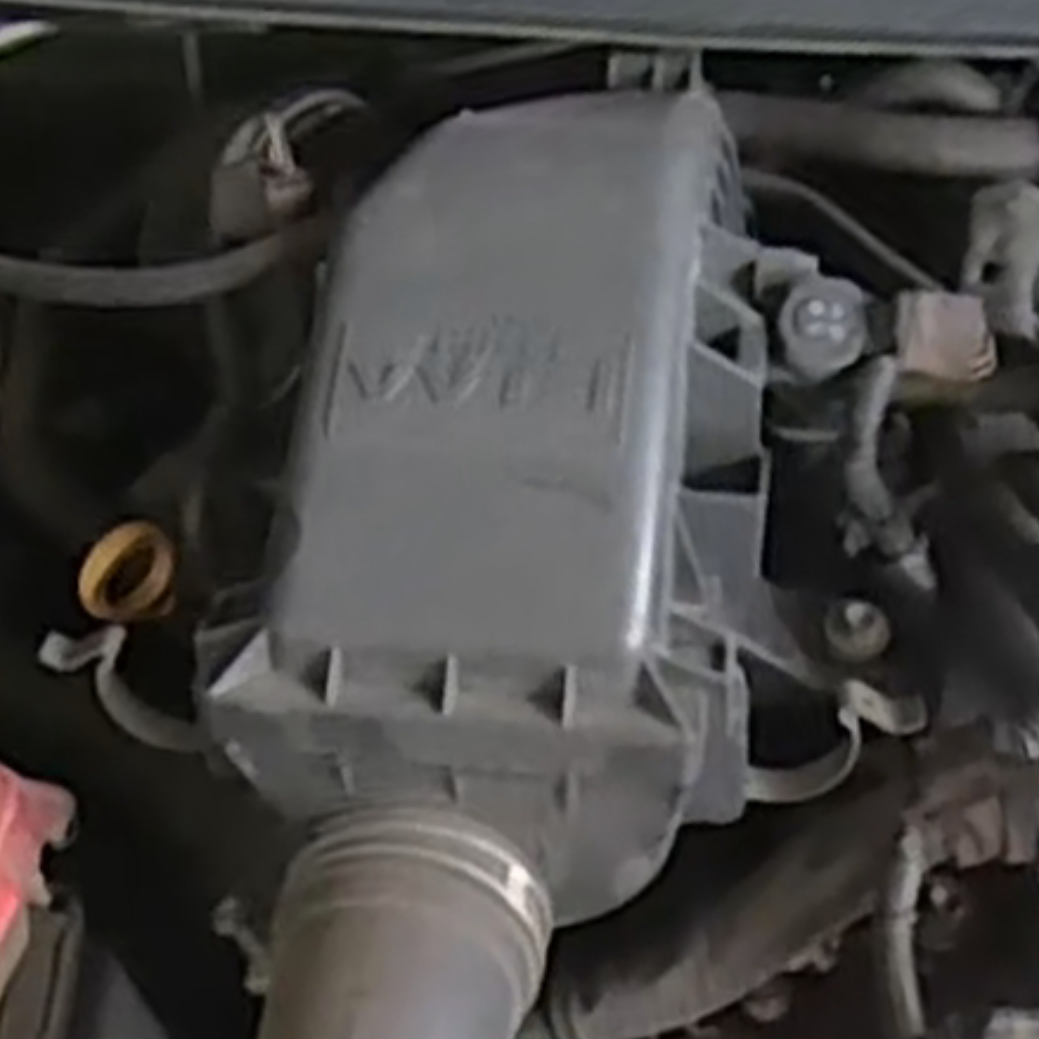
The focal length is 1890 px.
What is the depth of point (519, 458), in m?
0.468
